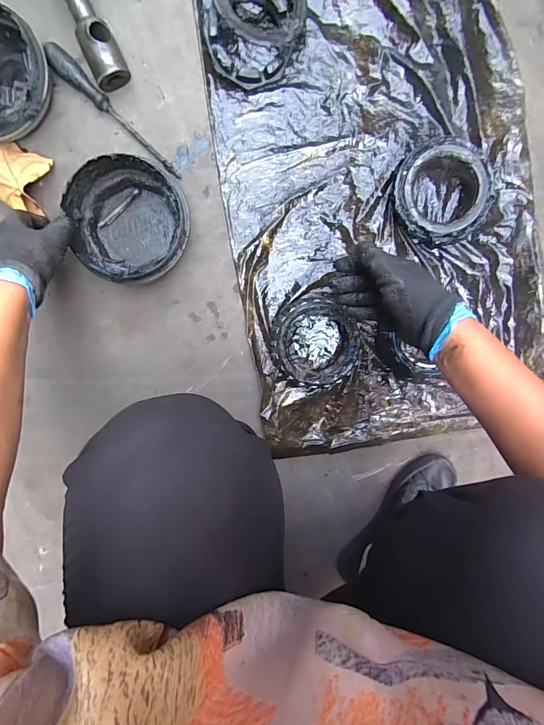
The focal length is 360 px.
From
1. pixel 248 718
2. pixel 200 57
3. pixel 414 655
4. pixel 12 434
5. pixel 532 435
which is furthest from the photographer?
pixel 200 57

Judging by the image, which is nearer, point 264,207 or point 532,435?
point 532,435

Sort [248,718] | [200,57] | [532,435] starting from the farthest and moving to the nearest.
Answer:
[200,57], [532,435], [248,718]

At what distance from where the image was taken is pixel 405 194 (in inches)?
20.17

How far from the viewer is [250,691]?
188mm

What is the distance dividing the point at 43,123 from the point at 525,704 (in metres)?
0.757

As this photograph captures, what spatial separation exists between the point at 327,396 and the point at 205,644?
1.367 ft

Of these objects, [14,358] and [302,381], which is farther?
[302,381]

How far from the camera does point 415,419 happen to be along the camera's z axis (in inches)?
23.38

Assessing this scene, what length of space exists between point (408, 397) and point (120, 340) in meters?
0.467

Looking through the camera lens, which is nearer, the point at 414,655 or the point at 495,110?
the point at 414,655

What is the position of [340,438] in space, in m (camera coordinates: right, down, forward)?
(0.111, 0.123, 0.588)

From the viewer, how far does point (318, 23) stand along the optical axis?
0.516 metres

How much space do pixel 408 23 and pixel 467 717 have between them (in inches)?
28.72

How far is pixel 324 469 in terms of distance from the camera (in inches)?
23.67

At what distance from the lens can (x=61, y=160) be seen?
1.719 ft

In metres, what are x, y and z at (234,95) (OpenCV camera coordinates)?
(-0.054, -0.382, 0.522)

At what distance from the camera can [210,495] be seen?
0.227 metres

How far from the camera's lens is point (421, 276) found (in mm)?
368

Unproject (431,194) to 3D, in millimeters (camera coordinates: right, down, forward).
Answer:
(239, -252, 547)

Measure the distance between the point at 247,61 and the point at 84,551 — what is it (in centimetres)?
62.9

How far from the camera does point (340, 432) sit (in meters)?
0.587

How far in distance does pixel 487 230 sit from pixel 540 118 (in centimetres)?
17.8
